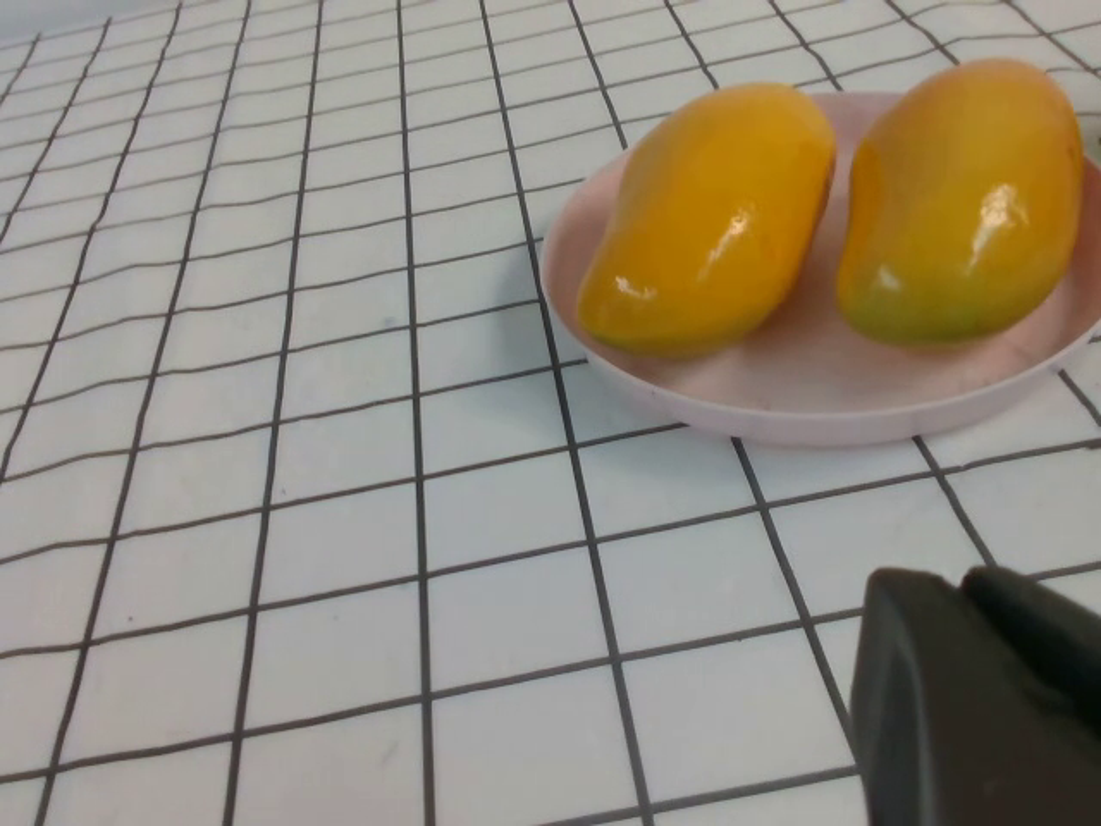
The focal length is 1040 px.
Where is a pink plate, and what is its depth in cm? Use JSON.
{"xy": [804, 382], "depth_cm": 31.6}
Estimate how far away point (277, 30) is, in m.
0.61
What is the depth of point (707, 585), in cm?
26.9
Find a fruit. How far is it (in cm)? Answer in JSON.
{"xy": [725, 188], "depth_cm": 30.4}
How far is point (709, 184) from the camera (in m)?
0.30
